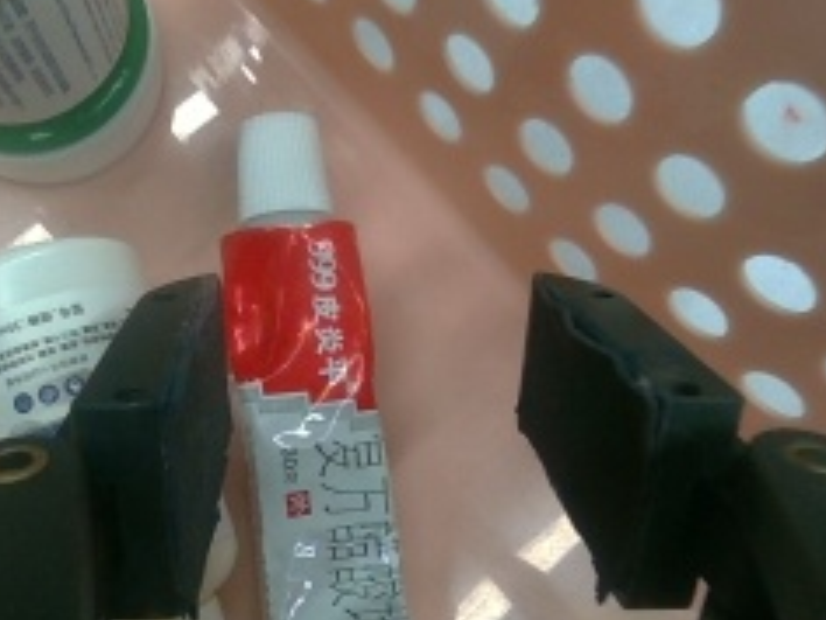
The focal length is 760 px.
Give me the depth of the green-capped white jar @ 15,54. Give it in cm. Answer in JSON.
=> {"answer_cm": 9.4}
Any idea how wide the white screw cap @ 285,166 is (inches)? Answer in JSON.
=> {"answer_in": 0.5}
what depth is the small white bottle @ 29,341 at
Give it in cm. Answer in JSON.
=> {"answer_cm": 9.8}
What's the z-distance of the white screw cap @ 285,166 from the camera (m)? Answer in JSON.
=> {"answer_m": 0.115}
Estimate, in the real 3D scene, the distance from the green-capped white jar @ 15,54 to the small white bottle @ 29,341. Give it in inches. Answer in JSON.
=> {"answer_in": 1.4}
